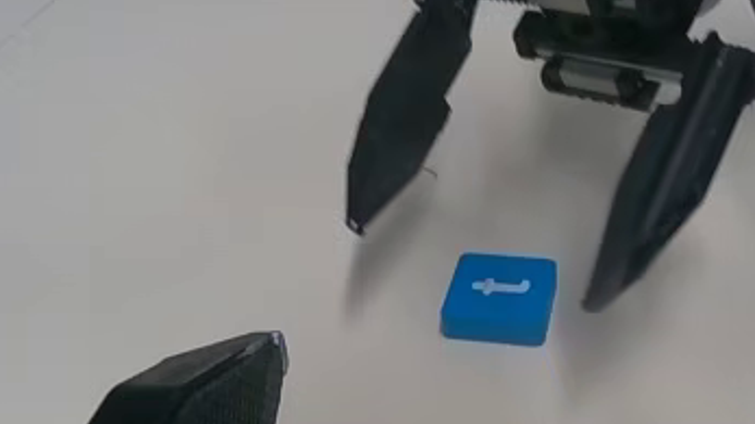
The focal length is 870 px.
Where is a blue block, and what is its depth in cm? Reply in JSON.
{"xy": [499, 301], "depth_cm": 25.9}
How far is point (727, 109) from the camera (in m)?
0.229
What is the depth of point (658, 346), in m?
0.247
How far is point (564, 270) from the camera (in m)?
0.275
